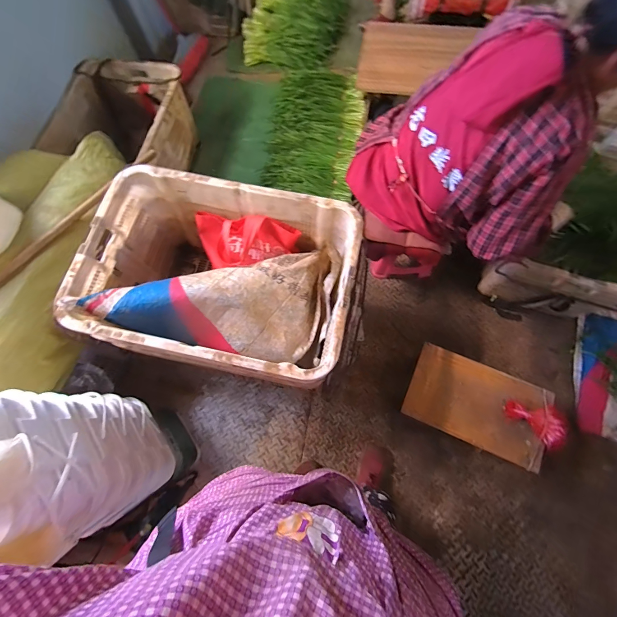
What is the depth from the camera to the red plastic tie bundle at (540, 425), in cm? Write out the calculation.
Edge pixels: (509, 400), (563, 445)
Actual span parallel to the image plane: about 22.8 cm
Span in the image = sqrt((563 - 509)^2 + (445 - 400)^2) = 70 px
Focal length: about 310 px
Depth = focal length * actual span / span in the image = 310 * 22.8 / 70 = 101.0 cm
